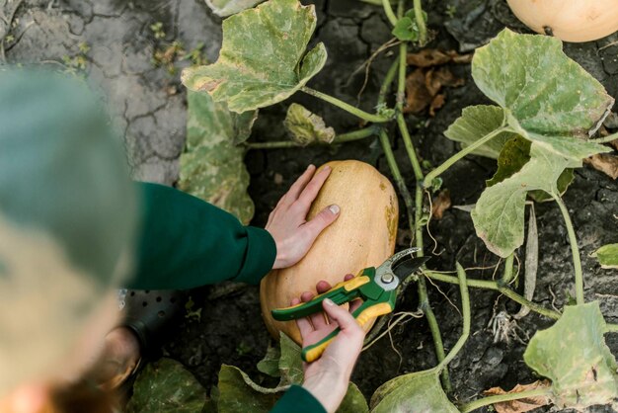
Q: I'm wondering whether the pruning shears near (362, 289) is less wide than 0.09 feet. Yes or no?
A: No
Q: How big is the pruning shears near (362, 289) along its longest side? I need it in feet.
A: It comes to about 0.7 feet.
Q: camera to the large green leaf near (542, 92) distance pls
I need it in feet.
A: Maybe 4.2 feet.
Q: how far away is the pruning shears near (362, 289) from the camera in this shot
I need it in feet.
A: Roughly 4.2 feet from the viewpoint.
